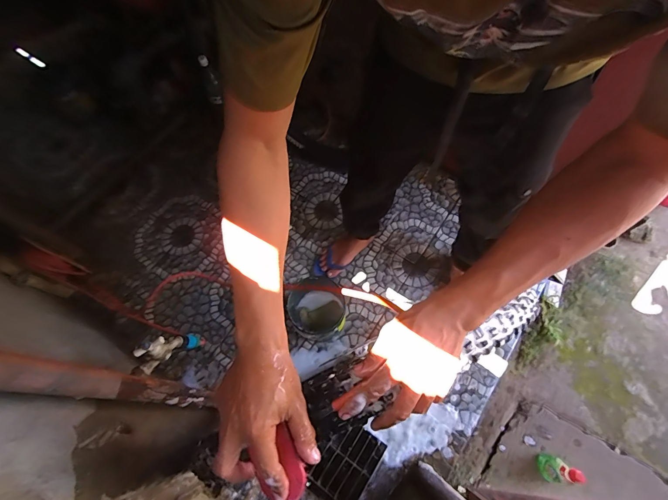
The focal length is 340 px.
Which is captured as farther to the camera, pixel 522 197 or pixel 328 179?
pixel 328 179

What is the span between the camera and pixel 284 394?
36.2cm

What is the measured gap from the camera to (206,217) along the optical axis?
130.3 centimetres

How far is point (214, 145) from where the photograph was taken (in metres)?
1.33

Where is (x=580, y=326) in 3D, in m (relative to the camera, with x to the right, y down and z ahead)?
(0.808, 0.249, 1.110)

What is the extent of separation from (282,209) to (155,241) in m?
1.09

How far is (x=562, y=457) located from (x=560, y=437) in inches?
1.97

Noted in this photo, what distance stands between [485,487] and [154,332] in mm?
1126

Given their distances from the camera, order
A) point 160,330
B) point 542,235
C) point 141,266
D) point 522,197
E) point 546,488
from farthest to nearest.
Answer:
point 141,266
point 160,330
point 546,488
point 522,197
point 542,235

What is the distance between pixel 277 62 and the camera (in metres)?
0.28

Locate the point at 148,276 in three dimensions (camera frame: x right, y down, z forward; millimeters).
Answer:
(-679, 98, 1240)

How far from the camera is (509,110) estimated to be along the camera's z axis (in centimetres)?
55.4

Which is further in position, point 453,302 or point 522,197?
point 522,197

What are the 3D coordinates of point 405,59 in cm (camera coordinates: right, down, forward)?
(12.1, -32.4, 57.6)

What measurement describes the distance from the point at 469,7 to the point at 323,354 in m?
1.01

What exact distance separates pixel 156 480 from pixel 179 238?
928 mm

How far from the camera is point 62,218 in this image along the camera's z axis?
132.6 cm

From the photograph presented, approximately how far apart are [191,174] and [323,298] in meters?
0.75

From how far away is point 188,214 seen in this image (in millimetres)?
1323

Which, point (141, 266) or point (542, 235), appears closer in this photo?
point (542, 235)

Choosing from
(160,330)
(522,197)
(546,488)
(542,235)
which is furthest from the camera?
(160,330)

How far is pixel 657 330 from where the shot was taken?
1092mm

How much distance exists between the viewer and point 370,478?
3.138ft
